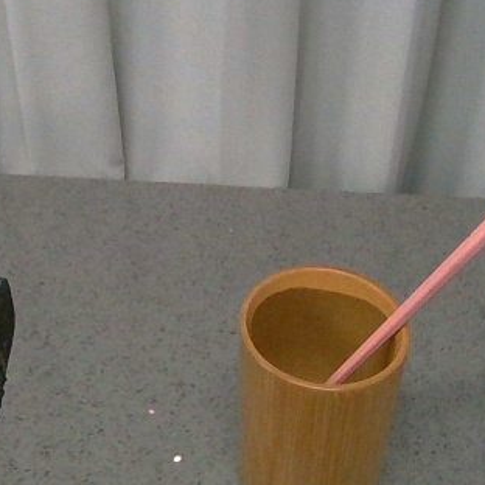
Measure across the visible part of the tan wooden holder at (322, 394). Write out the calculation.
Actual size: about 7.5 cm
Edges: (241, 394), (397, 394)
Size in the image = 397 - 241 = 156 px
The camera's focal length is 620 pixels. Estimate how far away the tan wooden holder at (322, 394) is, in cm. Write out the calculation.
Depth = focal length * actual size / size in the image = 620 * 7.5 / 156 = 29.8 cm
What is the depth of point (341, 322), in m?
0.343
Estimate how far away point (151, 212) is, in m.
0.604
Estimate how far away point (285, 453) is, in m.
0.307
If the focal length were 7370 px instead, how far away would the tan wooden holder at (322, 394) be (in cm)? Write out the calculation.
Depth = focal length * actual size / size in the image = 7370 * 7.5 / 156 = 354.3 cm
